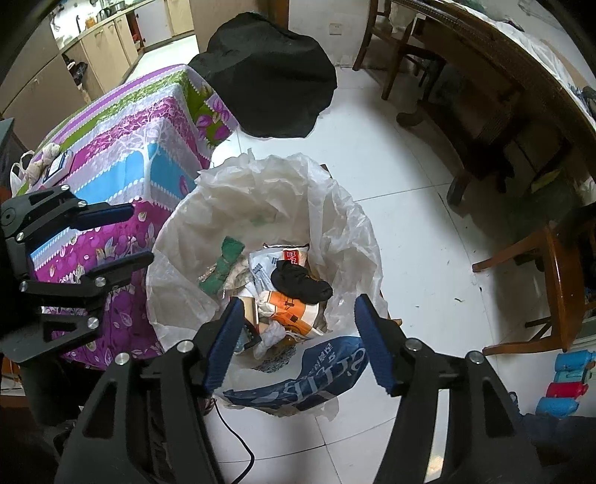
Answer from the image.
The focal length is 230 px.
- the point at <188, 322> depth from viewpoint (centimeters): 22.7
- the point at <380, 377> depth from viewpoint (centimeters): 7.4
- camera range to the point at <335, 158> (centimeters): 89.3
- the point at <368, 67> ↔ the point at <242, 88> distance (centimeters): 107.0
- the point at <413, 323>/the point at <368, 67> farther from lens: point at <368, 67>
